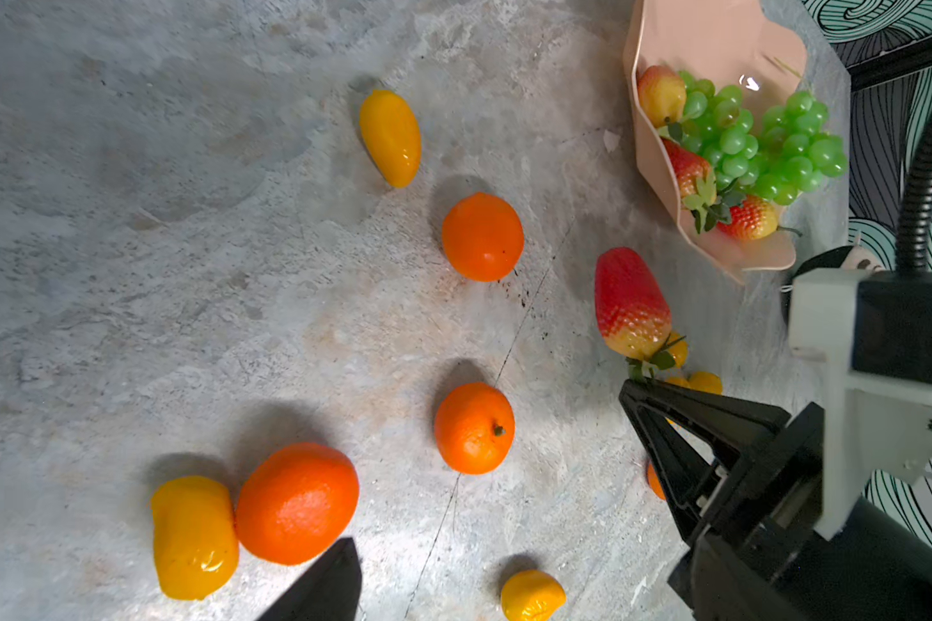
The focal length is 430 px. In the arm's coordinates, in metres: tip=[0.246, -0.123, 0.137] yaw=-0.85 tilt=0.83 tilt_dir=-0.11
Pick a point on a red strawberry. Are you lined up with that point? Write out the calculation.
Red strawberry: pixel (632, 309)
Where the gripper would land if lowered vertically: (348, 440)
Offset right in the image ≈ 0.134 m
Offset up in the image ≈ 0.057 m
Image right, in the arm's axes = (cos(yaw), sin(yaw)) = (cos(-0.85), sin(-0.85)) = (0.660, -0.751)
Image up, in the arm's axes = (-sin(yaw), cos(yaw)) = (0.751, 0.660)
Move = offset right × image right + offset up × image up = 0.134 × (0.660, -0.751) + 0.057 × (0.751, 0.660) = (0.131, -0.063) m
Target = tip + move = (0.246, -0.123) + (0.131, -0.063) = (0.377, -0.186) m
Length of the move = √(0.131² + (-0.063)²) = 0.145 m
Lined up (within 0.02 m)? 0.145 ≥ 0.02, so no
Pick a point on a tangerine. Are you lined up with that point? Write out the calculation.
Tangerine: pixel (483, 231)
Where the gripper would land if lowered vertically: (348, 440)
Offset right in the image ≈ 0.052 m
Offset up in the image ≈ 0.091 m
Image right, in the arm's axes = (cos(yaw), sin(yaw)) = (cos(-0.85), sin(-0.85)) = (0.660, -0.751)
Image up, in the arm's axes = (-sin(yaw), cos(yaw)) = (0.751, 0.660)
Move = offset right × image right + offset up × image up = 0.052 × (0.660, -0.751) + 0.091 × (0.751, 0.660) = (0.103, 0.021) m
Target = tip + move = (0.246, -0.123) + (0.103, 0.021) = (0.349, -0.102) m
Length of the move = √(0.103² + 0.021²) = 0.105 m
Lined up (within 0.02 m)? 0.105 ≥ 0.02, so no
